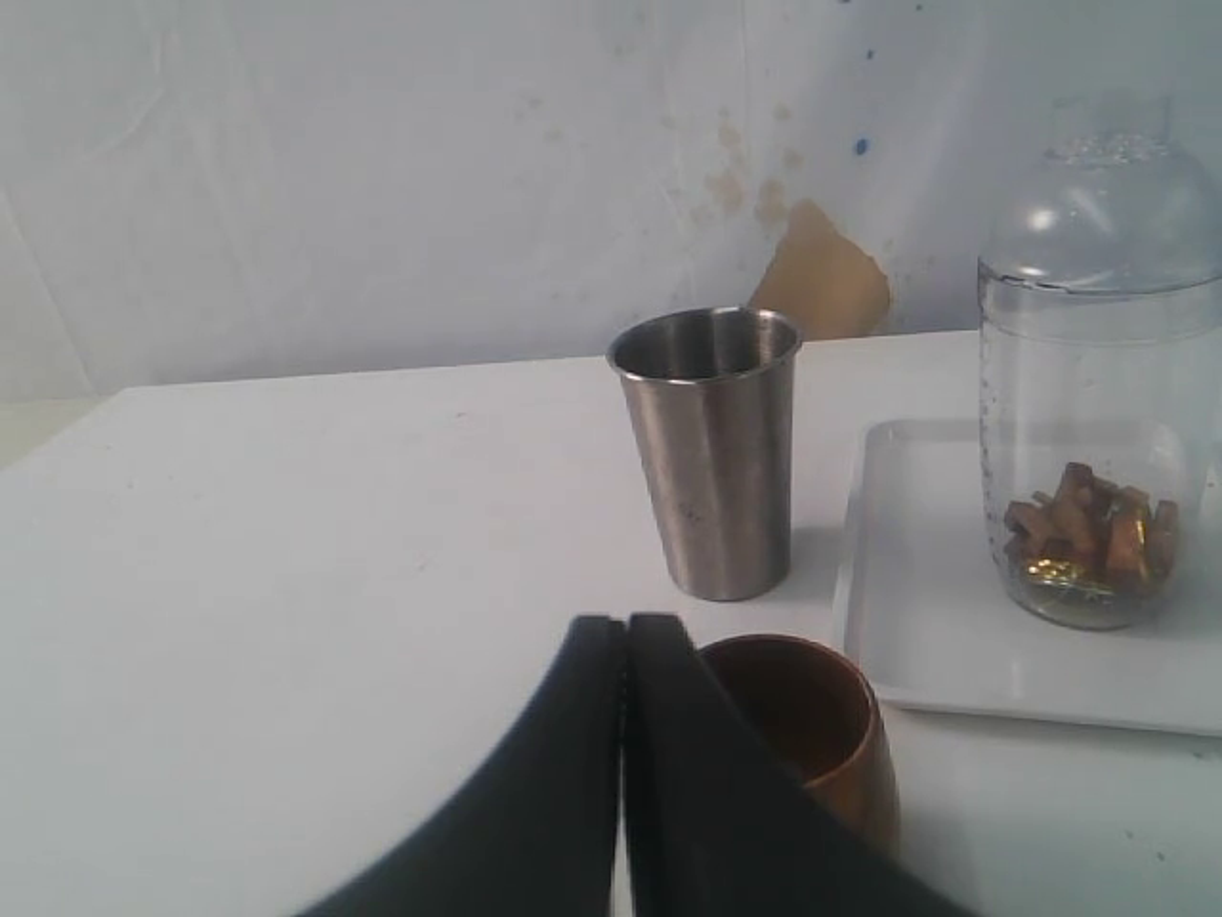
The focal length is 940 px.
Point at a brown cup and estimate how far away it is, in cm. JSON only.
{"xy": [812, 734], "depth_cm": 29.3}
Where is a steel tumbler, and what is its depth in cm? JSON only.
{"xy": [711, 461], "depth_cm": 38.5}
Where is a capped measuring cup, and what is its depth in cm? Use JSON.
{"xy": [1093, 438], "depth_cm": 34.4}
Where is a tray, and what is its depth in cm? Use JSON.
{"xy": [913, 610], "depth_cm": 40.9}
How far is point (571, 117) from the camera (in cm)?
71.6
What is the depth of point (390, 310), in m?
0.807
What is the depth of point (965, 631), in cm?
39.2
